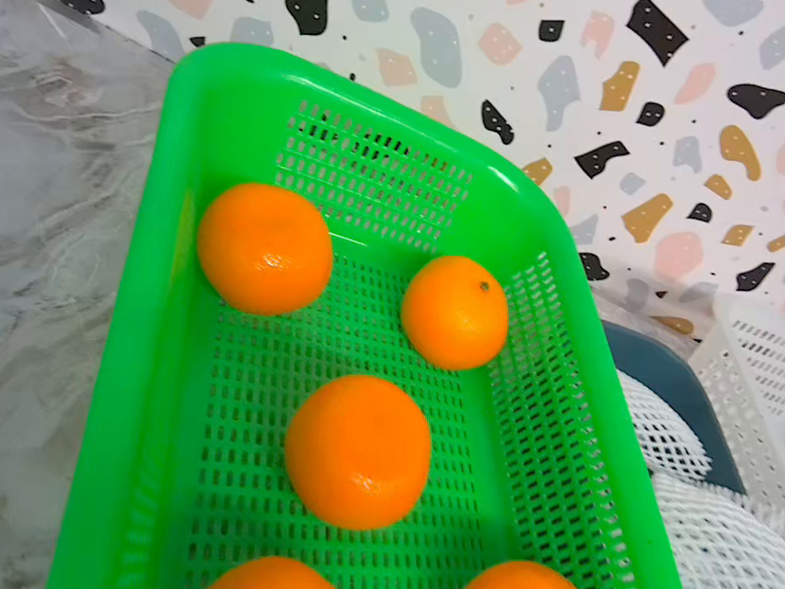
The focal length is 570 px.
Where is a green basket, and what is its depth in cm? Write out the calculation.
Location: (186, 501)
Endpoints: (91, 409), (669, 550)
Span in pixels = √((669 - 91)² + (550 - 409)²) = 595 px
Actual span ≈ 26.0 cm
Distance = focal length × actual span / span in pixels = 570 × 26.0 / 595 = 24.9 cm
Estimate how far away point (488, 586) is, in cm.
27.9
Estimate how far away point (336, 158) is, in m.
0.373
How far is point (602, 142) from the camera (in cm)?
49.7
